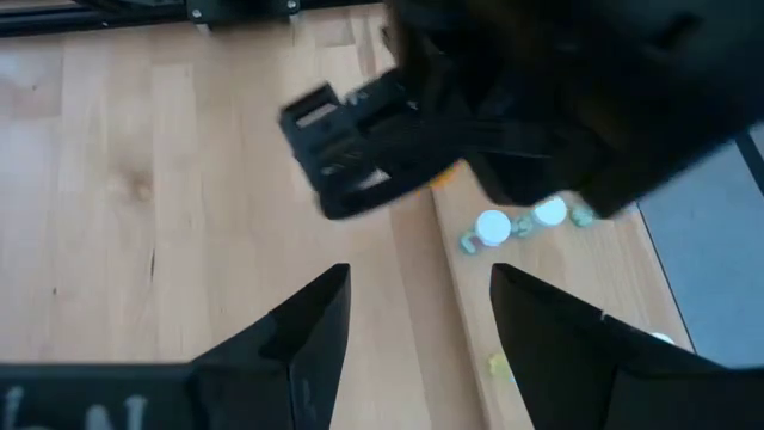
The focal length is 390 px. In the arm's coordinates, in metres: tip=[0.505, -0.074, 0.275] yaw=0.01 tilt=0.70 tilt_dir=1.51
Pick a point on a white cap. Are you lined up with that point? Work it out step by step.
White cap: pixel (492, 225)
Spot straight below the gripper: (373, 325)
Offset right in the picture ≈ 0.088 m
Offset up in the picture ≈ 0.070 m
Picture right, in the arm's axes = (cos(yaw), sin(yaw)) = (cos(0.01), sin(0.01)) = (1.000, 0.010)
Picture up, in the arm's axes = (-sin(yaw), cos(yaw)) = (-0.010, 1.000)
Move = offset right × picture right + offset up × picture up = 0.088 × (1.000, 0.010) + 0.070 × (-0.010, 1.000) = (0.087, 0.071) m
Target = tip + move = (0.505, -0.074) + (0.087, 0.071) = (0.592, -0.003) m
Distance to move = √(0.087² + 0.071²) = 0.112 m
Lined up (within 0.02 m)? 0.112 ≥ 0.02, so no
